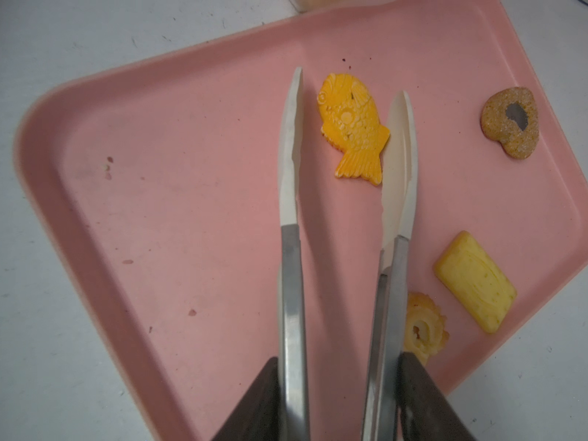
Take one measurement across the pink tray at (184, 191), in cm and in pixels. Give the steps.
Real span ≈ 32.6 cm
Edges: (92, 319), (548, 102)
Span in the image = √((548 − 92)² + (319 − 102)²) = 505 px
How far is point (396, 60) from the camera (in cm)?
18.0
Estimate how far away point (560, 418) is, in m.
0.175
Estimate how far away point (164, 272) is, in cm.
12.4
